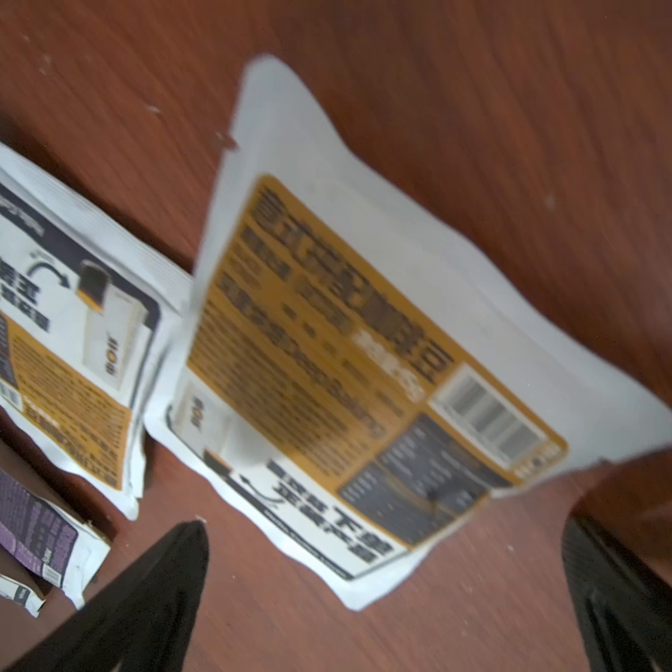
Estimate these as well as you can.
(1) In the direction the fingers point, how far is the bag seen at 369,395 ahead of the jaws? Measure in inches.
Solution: 0.4 in
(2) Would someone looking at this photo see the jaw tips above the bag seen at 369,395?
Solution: no
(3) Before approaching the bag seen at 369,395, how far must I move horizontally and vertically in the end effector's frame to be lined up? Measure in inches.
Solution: 0.2 in left and 1.4 in up
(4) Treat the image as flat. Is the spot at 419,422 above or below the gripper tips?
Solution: above
